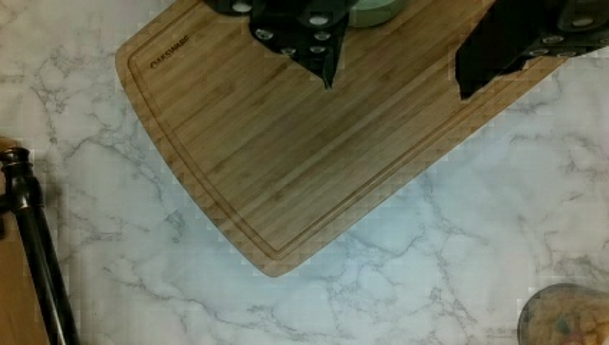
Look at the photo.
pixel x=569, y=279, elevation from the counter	0.0 inches
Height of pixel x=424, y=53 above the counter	0.7 inches
